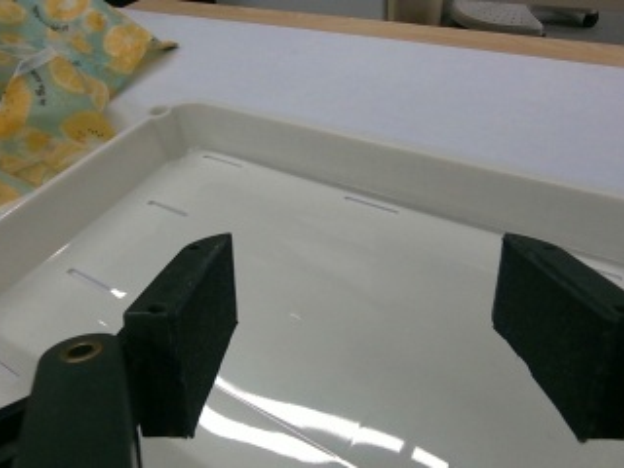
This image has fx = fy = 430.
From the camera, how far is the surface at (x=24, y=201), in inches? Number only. 9.2
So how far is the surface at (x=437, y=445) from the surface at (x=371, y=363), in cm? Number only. 4.1
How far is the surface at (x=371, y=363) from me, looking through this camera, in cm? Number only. 18.3
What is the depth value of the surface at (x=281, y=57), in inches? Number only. 16.5
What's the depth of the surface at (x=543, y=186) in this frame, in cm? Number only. 20.2
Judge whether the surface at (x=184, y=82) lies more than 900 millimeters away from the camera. No
